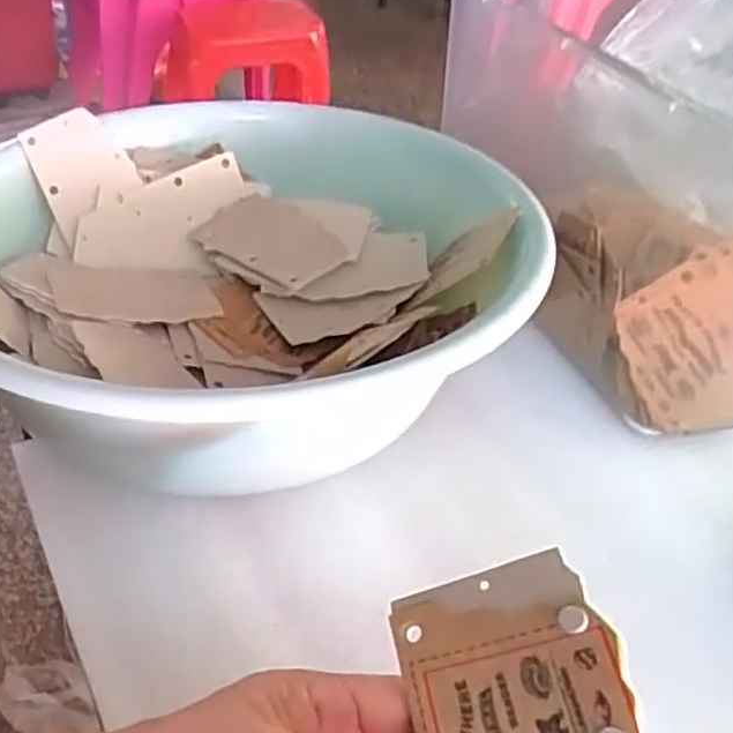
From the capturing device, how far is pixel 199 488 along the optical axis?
326 millimetres

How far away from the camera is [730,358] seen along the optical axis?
1.422ft

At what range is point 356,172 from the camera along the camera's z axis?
496 millimetres

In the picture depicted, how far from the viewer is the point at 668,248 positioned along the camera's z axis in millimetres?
498

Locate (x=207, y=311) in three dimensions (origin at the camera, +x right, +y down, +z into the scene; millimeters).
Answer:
(-87, -27, 393)

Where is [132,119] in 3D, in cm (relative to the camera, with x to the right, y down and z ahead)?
(-15.1, -15.1, 47.3)

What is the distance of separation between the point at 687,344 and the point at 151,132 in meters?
0.325

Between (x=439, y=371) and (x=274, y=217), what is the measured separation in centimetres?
19.1

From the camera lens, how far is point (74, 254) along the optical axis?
428 mm

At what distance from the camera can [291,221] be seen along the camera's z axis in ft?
1.476

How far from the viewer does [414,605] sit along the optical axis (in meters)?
0.229

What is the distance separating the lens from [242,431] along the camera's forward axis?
286 mm

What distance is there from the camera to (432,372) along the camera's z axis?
30.1 cm

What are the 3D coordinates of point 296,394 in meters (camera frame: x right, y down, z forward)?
(-0.027, 0.011, 0.264)
